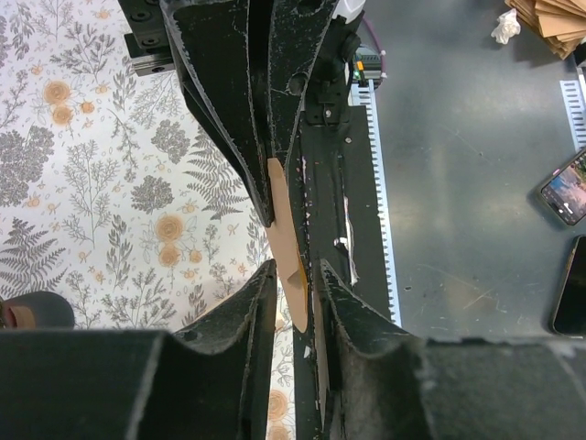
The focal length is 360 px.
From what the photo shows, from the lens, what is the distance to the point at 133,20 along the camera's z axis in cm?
11.3

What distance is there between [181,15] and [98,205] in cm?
51.2

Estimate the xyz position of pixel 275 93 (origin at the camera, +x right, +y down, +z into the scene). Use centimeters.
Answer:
(-0.9, -4.7, 13.2)

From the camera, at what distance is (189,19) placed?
0.316ft

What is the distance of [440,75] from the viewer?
24.19 inches

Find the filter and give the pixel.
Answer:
[287,244]

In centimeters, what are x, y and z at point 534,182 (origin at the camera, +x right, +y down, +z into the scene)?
(38.8, -6.3, 58.5)

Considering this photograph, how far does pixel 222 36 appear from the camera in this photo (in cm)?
10.4

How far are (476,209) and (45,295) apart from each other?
2.107ft

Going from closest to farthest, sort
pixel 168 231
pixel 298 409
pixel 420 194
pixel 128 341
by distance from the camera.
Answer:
1. pixel 128 341
2. pixel 298 409
3. pixel 168 231
4. pixel 420 194

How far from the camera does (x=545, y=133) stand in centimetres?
60.6

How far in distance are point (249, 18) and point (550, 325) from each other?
62.3 centimetres

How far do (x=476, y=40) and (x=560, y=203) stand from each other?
0.317 m

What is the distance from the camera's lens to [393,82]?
60.5 centimetres

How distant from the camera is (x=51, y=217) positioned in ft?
1.714

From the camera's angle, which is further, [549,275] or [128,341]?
[549,275]

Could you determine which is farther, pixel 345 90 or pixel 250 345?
pixel 345 90

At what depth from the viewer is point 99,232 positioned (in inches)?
20.59
